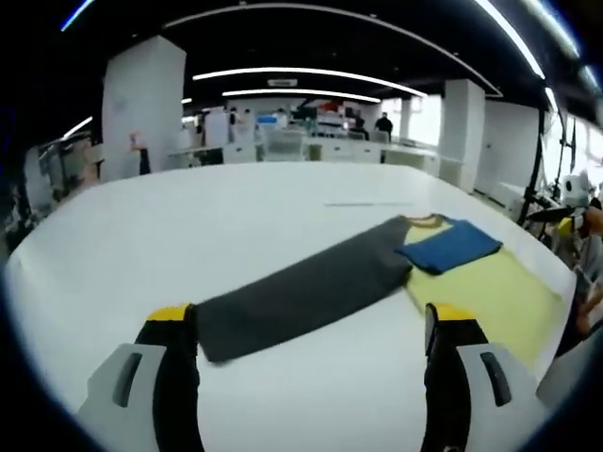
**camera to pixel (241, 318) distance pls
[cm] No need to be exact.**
Roughly 20 centimetres.

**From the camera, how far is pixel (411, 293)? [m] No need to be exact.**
0.24 metres.

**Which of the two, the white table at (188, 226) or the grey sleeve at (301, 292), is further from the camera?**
I'd go with the white table.

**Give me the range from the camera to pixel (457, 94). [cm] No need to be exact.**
The camera is 283 centimetres from pixel (457, 94).

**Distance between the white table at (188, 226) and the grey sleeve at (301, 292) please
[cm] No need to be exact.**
Roughly 30 centimetres in a straight line.

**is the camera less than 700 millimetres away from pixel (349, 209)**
yes

